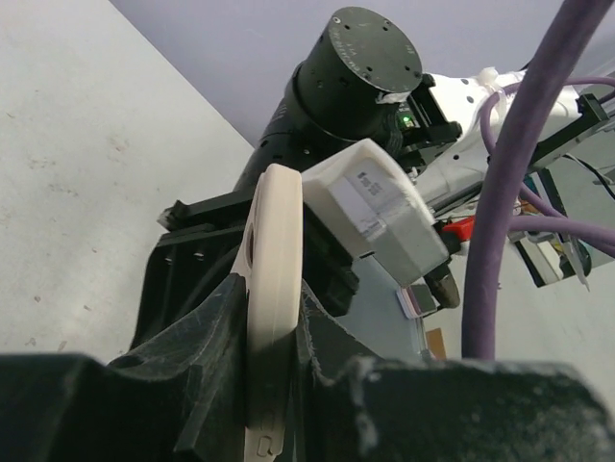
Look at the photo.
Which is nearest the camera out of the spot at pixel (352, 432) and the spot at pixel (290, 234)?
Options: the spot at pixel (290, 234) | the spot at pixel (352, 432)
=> the spot at pixel (352, 432)
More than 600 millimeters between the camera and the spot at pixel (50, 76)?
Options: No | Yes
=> No
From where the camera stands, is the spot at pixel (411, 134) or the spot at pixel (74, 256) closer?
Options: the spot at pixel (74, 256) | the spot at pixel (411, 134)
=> the spot at pixel (411, 134)
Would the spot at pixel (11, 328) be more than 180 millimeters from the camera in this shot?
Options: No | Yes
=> Yes
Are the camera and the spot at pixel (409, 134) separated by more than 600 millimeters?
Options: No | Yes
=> No
